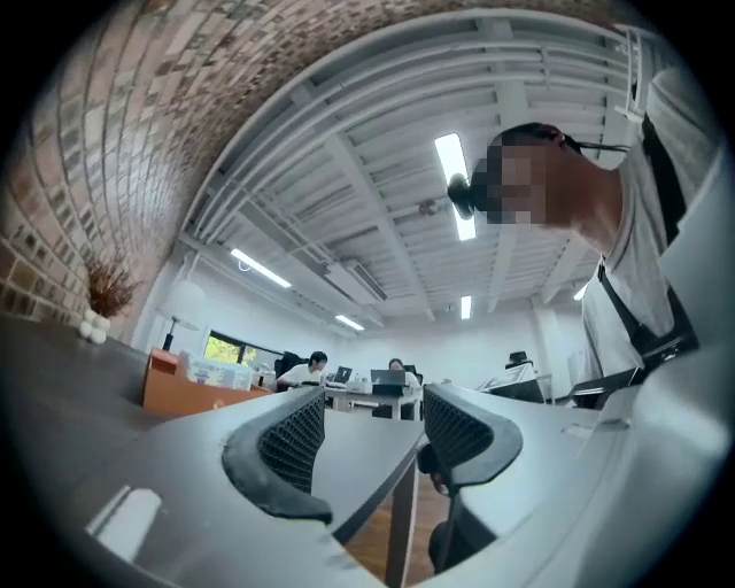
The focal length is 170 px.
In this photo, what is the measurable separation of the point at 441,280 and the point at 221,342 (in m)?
4.904

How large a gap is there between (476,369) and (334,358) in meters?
3.879

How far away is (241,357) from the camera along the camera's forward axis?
11.221 feet

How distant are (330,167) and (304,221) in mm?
864

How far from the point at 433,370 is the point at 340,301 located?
2.861 m

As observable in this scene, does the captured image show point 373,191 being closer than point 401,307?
Yes

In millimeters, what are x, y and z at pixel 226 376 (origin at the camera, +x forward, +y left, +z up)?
(232, 243, -141)

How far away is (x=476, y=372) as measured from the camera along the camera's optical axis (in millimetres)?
3458

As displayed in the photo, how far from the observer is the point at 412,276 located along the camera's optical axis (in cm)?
303.5

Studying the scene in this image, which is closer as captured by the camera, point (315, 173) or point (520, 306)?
point (315, 173)

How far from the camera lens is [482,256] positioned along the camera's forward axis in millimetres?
2539

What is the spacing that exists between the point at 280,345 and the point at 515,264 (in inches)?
220.74

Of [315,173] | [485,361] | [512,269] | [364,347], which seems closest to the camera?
[315,173]

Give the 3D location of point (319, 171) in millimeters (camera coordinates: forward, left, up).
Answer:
(1570, 512, 1294)

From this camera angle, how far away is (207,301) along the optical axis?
2.846 m

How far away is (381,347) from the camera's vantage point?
470.6cm

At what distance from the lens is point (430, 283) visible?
3371 mm

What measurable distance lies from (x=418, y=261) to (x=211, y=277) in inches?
165.79

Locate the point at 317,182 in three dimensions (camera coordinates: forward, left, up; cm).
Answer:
(167.9, 56.1, 124.1)

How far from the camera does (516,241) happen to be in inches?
83.87

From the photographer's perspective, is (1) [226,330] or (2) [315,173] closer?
(2) [315,173]

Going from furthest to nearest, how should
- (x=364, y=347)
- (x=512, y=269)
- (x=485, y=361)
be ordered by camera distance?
1. (x=364, y=347)
2. (x=485, y=361)
3. (x=512, y=269)

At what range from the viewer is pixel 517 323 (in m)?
3.447
